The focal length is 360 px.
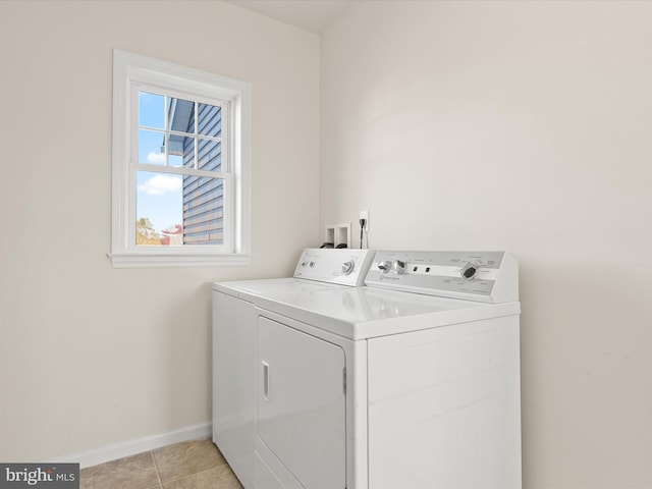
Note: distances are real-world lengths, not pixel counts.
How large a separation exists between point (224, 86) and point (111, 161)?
824 millimetres

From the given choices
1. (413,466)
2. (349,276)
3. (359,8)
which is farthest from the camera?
(359,8)

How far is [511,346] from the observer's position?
1281mm

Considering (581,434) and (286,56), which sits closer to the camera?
(581,434)

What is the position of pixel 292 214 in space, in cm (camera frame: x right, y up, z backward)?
(-23, 21, -253)

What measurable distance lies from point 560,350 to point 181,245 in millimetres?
2024

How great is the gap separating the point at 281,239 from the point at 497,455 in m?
1.71

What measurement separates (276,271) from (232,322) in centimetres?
71

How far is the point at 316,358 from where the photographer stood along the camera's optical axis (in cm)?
110

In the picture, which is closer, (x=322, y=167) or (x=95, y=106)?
(x=95, y=106)

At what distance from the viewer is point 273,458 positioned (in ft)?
4.46

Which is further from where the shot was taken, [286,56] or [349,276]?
[286,56]

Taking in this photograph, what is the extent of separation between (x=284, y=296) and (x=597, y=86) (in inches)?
51.5

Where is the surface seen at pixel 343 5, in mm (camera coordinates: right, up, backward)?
(115, 1542, -2320)

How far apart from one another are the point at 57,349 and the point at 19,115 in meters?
1.15

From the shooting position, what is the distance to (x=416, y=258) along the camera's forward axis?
63.1 inches

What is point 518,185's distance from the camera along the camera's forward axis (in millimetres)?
1379

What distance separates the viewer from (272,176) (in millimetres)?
2445

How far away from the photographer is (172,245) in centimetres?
222

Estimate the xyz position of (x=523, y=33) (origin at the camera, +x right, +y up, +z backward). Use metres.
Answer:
(0.75, 0.80, -1.36)

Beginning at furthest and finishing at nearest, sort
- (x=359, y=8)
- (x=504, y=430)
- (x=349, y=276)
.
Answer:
(x=359, y=8), (x=349, y=276), (x=504, y=430)

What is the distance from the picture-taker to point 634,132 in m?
1.08

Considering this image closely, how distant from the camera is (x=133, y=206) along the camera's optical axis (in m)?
2.05
